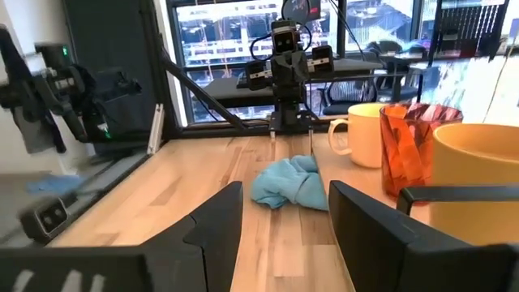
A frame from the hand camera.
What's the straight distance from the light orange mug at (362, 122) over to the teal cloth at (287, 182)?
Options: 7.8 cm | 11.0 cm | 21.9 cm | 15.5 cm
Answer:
15.5 cm
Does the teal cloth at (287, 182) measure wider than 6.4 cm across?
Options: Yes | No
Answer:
Yes
